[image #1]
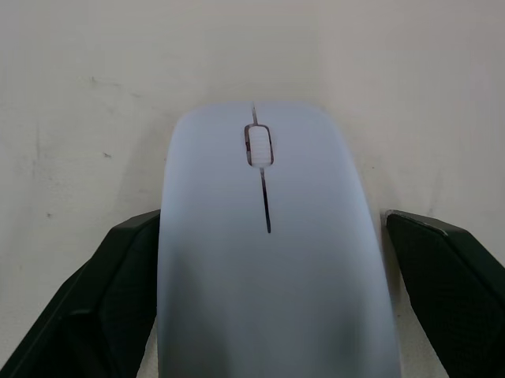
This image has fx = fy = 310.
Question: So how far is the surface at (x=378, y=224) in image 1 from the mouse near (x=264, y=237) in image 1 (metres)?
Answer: 0.047 meters

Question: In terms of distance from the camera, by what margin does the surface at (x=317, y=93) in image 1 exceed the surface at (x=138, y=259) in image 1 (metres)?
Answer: 0.051 meters

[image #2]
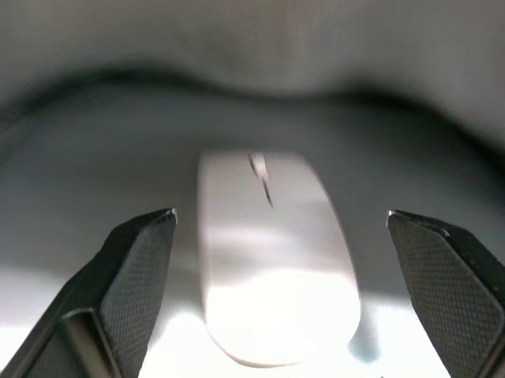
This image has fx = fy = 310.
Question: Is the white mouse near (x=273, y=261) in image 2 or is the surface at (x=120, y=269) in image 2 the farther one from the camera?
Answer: The white mouse near (x=273, y=261) in image 2

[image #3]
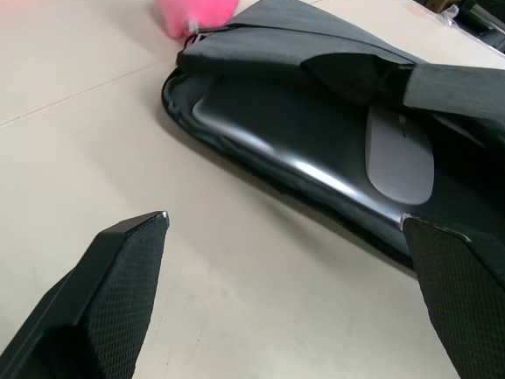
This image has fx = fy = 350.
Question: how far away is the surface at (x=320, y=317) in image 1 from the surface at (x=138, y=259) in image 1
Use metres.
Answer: 0.044 meters

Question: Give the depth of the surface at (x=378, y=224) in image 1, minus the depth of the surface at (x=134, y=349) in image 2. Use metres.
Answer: 0.037 meters

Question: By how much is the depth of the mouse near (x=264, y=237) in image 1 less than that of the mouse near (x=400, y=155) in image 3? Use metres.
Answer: 0.191 meters

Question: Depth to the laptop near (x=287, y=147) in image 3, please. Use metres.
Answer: 0.254 meters

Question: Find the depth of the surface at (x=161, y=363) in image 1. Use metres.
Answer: 0.070 meters

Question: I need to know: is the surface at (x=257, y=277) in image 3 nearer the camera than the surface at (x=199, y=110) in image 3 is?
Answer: Yes

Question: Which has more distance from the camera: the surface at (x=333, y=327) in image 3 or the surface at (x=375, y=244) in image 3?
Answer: The surface at (x=375, y=244) in image 3

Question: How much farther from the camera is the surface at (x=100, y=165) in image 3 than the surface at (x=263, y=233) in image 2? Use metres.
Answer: 0.125 meters

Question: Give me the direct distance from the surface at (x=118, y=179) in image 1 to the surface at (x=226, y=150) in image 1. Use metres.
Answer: 0.043 meters

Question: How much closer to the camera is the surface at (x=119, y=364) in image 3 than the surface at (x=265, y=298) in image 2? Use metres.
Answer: 0.020 meters

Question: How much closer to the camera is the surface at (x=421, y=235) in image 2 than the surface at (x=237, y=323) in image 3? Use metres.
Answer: 0.108 meters

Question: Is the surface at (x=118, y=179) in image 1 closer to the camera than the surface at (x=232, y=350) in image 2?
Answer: No

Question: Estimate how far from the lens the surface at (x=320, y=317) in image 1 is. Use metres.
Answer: 0.071 meters

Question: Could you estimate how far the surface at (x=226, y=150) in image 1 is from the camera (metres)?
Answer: 0.093 meters

